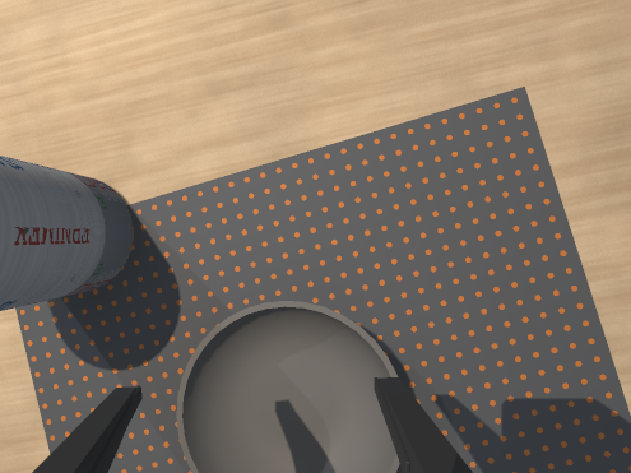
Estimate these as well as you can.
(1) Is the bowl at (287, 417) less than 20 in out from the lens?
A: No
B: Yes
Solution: B: Yes
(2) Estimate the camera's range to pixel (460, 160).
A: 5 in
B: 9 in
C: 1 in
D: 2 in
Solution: B: 9 in
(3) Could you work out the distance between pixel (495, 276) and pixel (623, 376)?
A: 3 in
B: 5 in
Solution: A: 3 in
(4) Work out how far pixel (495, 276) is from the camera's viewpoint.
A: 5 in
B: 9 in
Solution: B: 9 in
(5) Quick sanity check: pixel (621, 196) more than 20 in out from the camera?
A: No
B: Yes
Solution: A: No
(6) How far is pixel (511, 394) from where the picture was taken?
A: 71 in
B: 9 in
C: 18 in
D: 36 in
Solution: B: 9 in
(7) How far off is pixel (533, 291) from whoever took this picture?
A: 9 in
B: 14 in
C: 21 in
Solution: A: 9 in
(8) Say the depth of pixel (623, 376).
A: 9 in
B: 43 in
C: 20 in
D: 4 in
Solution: A: 9 in
